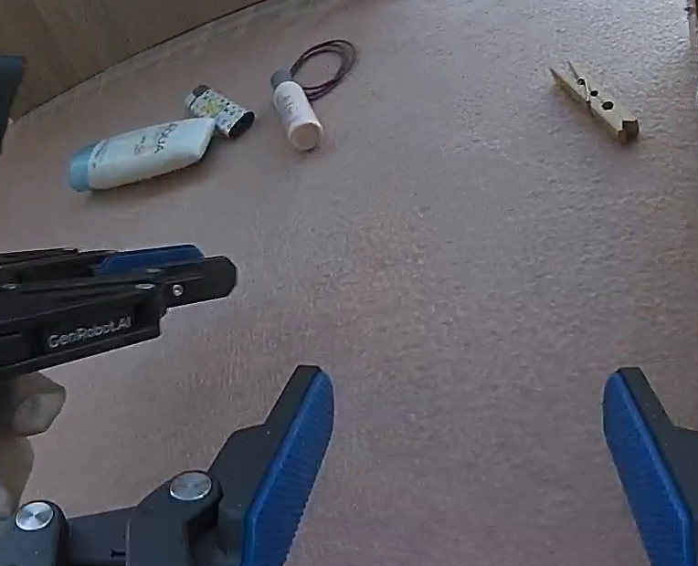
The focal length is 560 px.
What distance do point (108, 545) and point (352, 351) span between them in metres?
0.177

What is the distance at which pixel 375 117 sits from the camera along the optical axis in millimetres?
310

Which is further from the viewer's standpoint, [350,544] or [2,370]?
[350,544]

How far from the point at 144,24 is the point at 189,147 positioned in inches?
9.12

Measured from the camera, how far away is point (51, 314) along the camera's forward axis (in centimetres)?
16.6

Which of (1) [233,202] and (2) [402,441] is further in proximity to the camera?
(1) [233,202]

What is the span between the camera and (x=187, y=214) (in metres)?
0.347

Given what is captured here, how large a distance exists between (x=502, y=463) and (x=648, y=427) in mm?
120

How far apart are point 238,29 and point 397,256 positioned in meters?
0.296

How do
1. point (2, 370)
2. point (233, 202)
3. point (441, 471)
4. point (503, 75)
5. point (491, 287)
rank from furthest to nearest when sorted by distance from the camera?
point (233, 202)
point (503, 75)
point (491, 287)
point (441, 471)
point (2, 370)

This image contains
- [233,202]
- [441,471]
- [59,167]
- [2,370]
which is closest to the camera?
[2,370]

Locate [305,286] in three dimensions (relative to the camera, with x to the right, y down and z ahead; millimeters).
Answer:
(-21, 2, 276)

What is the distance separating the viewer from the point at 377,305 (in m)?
0.253

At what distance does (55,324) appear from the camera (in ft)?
0.548

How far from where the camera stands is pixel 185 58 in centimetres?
45.9

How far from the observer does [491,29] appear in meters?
0.305

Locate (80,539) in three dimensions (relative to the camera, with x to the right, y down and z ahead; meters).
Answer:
(-0.044, 0.040, 0.076)

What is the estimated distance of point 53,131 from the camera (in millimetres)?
533

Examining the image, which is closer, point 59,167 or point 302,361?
point 302,361

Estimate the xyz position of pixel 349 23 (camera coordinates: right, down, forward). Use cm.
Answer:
(-0.5, -18.2, 37.2)

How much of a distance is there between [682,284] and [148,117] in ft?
1.339

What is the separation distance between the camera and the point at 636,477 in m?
0.084

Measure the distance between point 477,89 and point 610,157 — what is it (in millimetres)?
89
